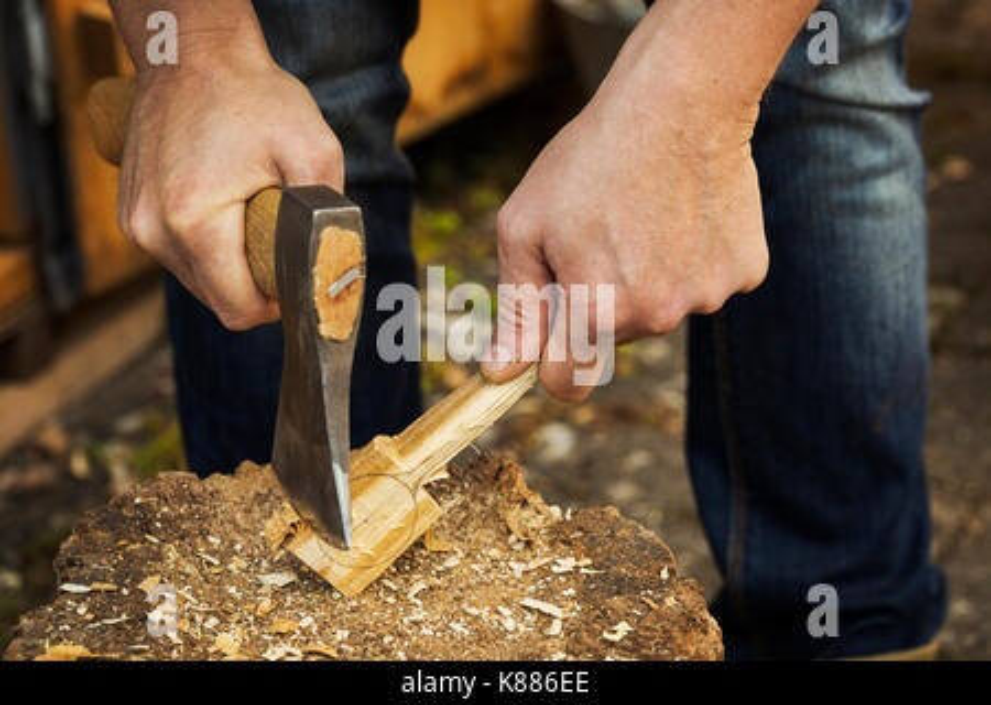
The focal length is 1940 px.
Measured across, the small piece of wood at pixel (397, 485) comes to 4.8 centimeters.
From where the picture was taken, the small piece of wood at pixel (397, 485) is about 90.1 centimeters away.
